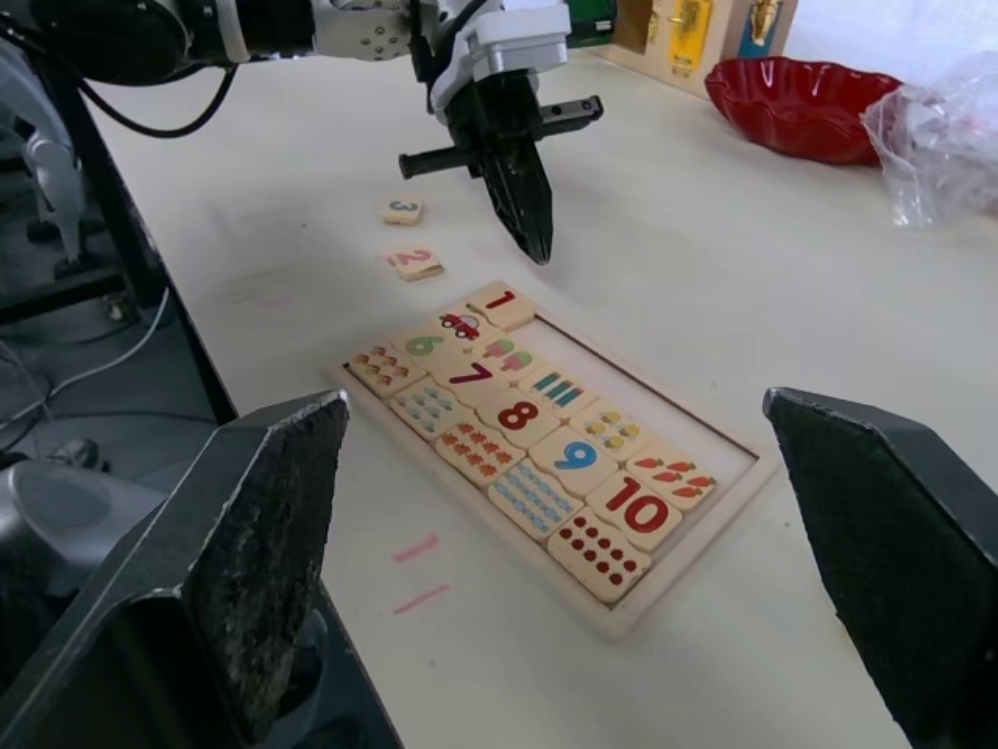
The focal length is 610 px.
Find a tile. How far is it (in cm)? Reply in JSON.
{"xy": [587, 546], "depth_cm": 24.9}
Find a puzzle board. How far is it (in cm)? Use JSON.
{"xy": [608, 498], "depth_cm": 26.8}
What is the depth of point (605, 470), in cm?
28.0
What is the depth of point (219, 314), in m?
0.362
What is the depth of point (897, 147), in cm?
52.1
